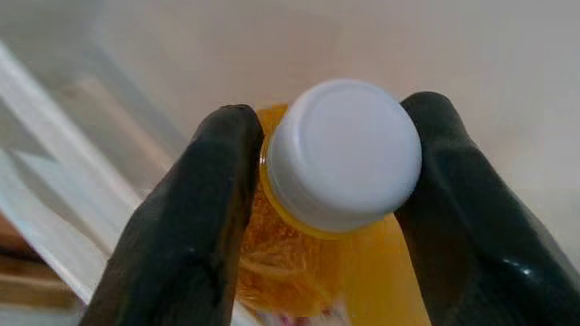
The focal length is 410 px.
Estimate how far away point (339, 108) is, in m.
0.077
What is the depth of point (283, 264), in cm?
10.5
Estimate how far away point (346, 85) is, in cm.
8.0
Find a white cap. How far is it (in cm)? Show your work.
Position in the image: (343, 153)
Endpoints: (277, 196), (407, 115)
Span in pixels = sqrt((407 - 277)^2 + (196 - 115)^2) = 153 px
True span ≈ 3.0 cm
Distance = focal length * true span / span in pixels = 410 * 3.0 / 153 = 8.0 cm
